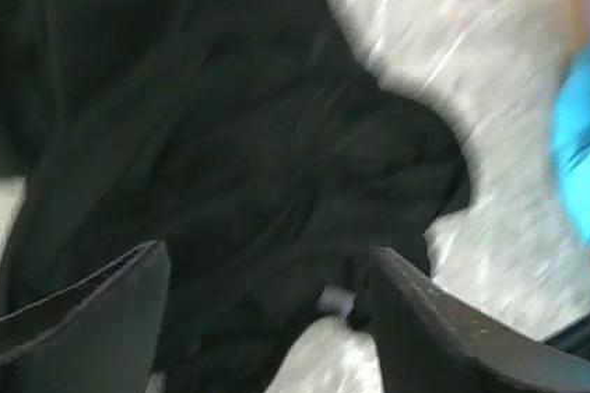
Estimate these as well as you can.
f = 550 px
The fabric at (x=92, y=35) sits 167 mm from the gripper's fingertips.
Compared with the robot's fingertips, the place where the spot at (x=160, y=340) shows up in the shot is lower.
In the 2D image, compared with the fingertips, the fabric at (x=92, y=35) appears higher.
